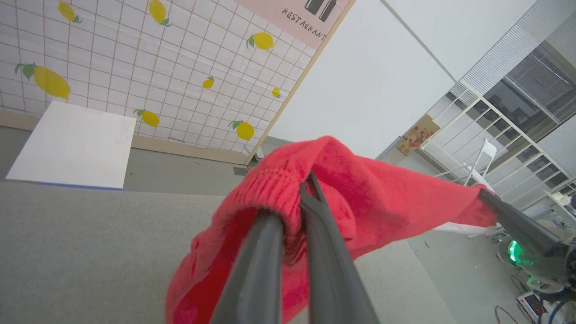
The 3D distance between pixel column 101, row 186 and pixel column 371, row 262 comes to 64.0 cm.
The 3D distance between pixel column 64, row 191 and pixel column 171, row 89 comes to 42.5 cm.
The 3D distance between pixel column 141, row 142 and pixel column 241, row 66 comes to 41.8 cm.
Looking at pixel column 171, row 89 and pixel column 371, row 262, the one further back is pixel column 171, row 89.
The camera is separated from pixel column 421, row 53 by 101.1 cm.
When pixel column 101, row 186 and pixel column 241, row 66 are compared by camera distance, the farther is pixel column 241, row 66.
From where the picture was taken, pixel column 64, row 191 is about 29.2 cm away.
